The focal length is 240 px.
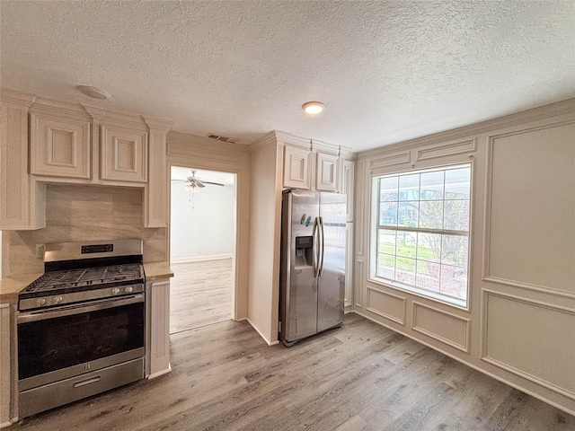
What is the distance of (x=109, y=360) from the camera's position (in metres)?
1.96

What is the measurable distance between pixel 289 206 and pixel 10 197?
2377 millimetres

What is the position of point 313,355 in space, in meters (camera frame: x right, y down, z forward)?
(0.28, 1.54, 2.60)

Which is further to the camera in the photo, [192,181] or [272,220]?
[192,181]

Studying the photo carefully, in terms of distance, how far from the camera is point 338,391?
2068mm

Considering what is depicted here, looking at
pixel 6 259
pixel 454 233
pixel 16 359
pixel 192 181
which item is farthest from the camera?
pixel 192 181

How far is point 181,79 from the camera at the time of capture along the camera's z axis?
1.66 meters

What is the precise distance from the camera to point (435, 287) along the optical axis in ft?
9.50

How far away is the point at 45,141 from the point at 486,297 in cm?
428

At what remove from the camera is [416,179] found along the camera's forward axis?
3.07 meters

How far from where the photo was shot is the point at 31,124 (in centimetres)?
193

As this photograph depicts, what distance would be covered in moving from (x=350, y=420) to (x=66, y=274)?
2.69 m

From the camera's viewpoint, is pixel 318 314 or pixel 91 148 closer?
pixel 91 148

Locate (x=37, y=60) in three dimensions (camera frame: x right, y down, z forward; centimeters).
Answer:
(-154, -95, 145)

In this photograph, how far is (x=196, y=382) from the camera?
2.14 m

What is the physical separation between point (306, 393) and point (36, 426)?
1991mm

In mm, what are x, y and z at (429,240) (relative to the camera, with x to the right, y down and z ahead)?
(1774, 308, 2941)

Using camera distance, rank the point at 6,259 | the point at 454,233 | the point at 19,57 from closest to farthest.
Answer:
1. the point at 19,57
2. the point at 6,259
3. the point at 454,233

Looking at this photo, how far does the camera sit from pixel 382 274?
347 centimetres

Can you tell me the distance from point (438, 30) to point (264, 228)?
2339mm

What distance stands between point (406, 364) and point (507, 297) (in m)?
1.16

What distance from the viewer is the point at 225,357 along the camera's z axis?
2.51 metres

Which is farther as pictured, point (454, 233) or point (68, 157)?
point (454, 233)
